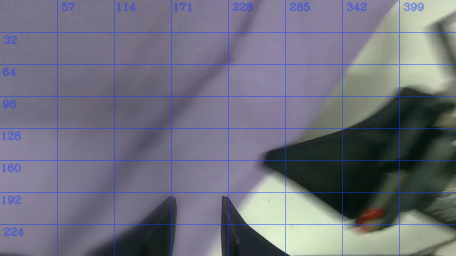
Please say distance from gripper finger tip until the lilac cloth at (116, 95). About 8.6 cm from the lilac cloth at (116, 95).
